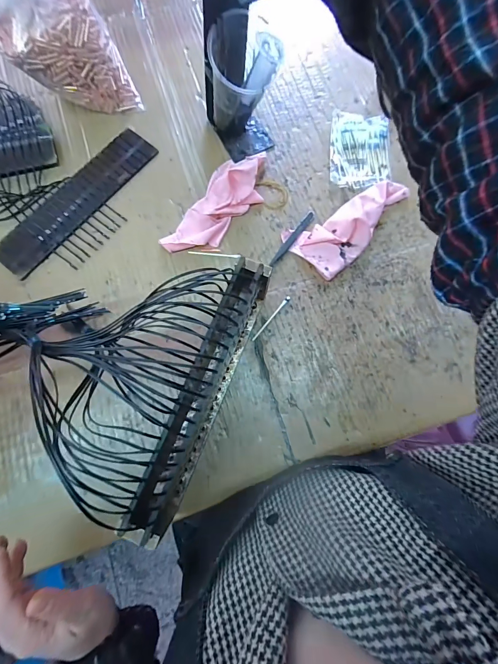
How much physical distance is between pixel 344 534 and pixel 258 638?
75 millimetres

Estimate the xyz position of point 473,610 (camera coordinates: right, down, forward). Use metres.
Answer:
(0.108, 0.133, 0.152)

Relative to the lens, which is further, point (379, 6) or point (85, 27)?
point (85, 27)

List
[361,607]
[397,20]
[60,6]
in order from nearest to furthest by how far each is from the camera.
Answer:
1. [361,607]
2. [397,20]
3. [60,6]

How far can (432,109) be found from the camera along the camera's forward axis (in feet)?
0.620

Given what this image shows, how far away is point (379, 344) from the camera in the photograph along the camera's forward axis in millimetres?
411

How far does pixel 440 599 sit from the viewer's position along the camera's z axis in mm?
132

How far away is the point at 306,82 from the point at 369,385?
1.614 ft

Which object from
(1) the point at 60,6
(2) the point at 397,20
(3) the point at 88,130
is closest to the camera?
(2) the point at 397,20

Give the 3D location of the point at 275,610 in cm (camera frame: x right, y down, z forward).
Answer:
(1.6, 17.1, 19.4)

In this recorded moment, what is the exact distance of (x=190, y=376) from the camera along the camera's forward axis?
0.940 feet

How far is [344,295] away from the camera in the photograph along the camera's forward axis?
424 mm

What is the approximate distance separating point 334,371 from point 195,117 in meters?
0.443

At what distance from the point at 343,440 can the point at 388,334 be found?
0.498 feet

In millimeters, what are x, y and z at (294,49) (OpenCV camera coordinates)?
(80, -491, 523)

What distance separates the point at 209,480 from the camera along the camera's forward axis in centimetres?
37.6

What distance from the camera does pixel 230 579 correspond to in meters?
0.239

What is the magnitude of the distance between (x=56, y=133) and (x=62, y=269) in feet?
0.723

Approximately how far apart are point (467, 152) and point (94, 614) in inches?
17.61

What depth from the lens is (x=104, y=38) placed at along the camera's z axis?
0.411m

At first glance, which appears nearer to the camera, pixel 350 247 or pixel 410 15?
pixel 410 15

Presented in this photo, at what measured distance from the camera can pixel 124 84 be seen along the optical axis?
0.455 meters

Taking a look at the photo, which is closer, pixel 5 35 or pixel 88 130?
pixel 5 35
